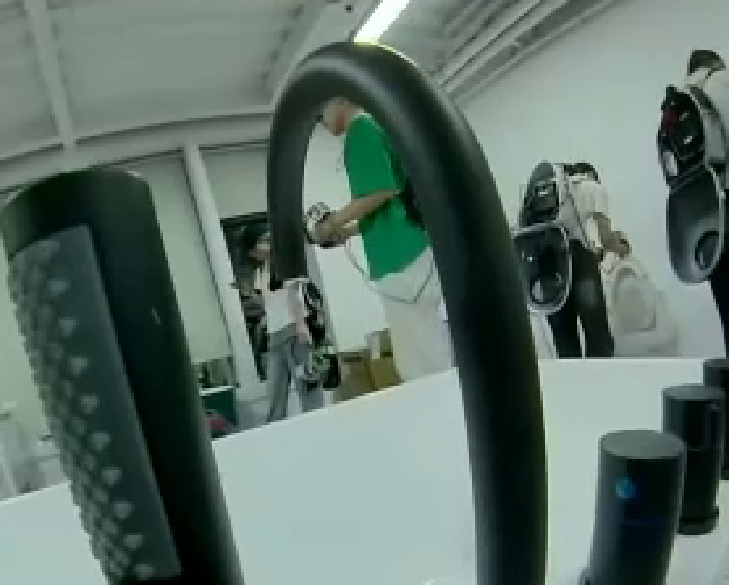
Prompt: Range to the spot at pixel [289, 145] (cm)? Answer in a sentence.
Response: Seen from the camera, the spot at pixel [289, 145] lies at a depth of 25 cm.

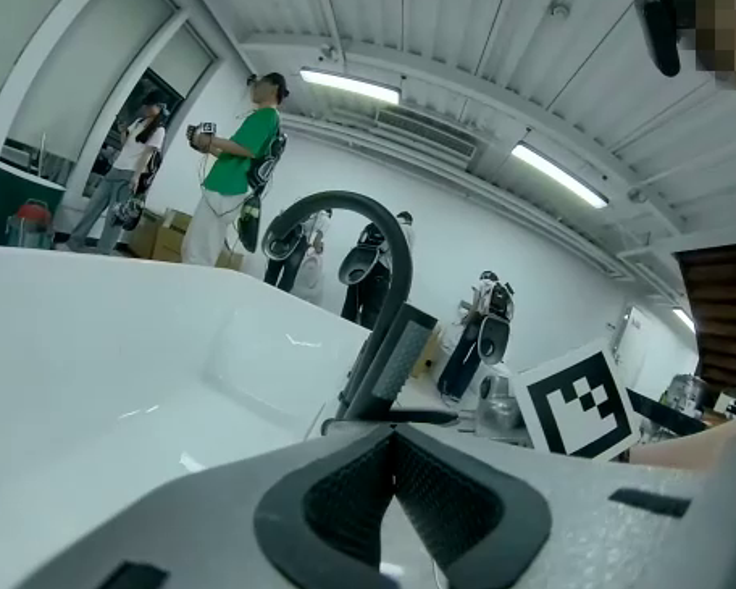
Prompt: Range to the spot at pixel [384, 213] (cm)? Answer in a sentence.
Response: Seen from the camera, the spot at pixel [384, 213] lies at a depth of 29 cm.

